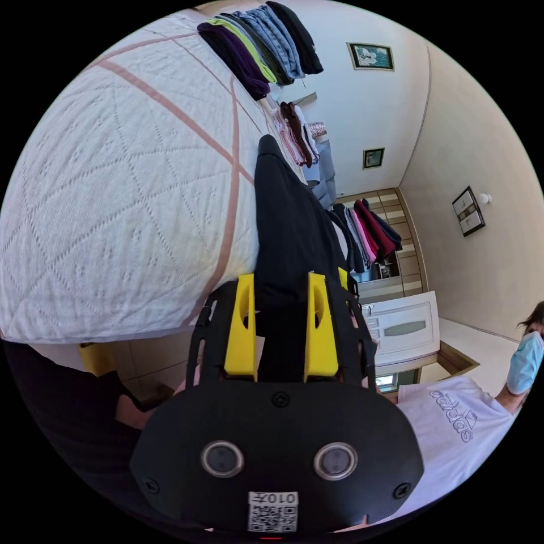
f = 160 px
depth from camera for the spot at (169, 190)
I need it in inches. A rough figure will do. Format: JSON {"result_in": 3}
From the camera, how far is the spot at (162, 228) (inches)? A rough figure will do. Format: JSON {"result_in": 3}
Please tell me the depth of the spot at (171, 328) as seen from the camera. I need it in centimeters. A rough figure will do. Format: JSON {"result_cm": 14}
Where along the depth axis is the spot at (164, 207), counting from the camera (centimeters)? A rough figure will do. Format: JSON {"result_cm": 9}
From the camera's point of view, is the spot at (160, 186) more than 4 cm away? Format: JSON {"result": true}
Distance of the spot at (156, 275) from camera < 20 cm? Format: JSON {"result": true}
